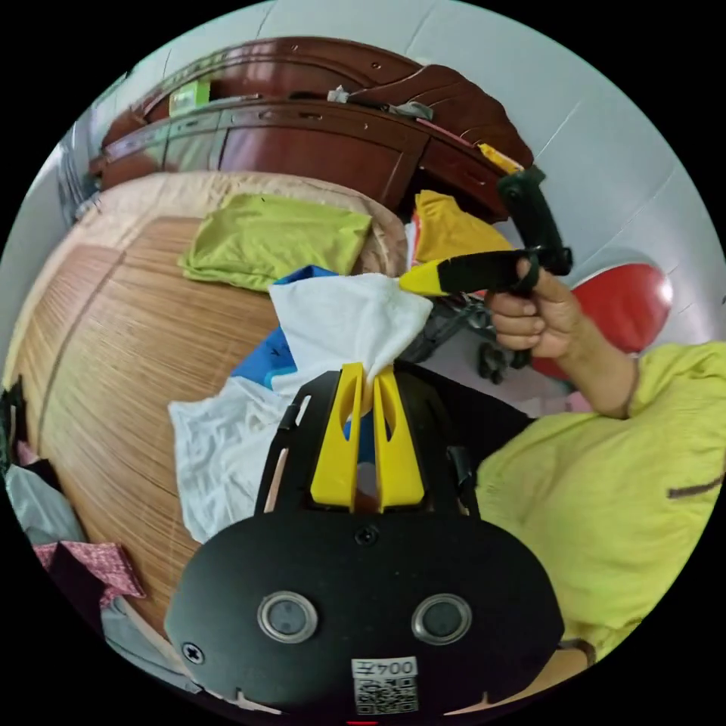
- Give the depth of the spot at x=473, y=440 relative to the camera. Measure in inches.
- 13.1 inches
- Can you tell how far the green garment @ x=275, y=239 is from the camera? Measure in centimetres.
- 44.0 centimetres
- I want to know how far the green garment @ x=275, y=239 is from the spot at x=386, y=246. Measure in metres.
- 0.306 metres
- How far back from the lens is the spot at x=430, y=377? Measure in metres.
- 0.403 metres
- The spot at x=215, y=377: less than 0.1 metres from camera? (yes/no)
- no
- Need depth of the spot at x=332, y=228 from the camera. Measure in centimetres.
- 49.2 centimetres
